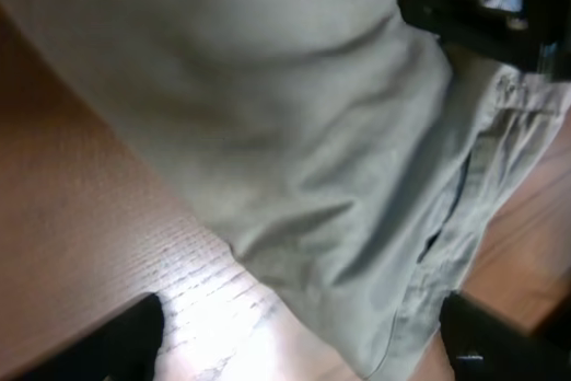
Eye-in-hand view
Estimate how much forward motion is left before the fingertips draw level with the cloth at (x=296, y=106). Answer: Close to 13 centimetres.
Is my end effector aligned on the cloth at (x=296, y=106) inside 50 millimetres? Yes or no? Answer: yes
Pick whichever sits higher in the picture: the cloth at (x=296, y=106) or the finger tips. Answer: In the picture, the cloth at (x=296, y=106) appears higher than the finger tips.
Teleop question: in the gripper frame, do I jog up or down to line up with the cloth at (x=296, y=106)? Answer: The gripper should go up.
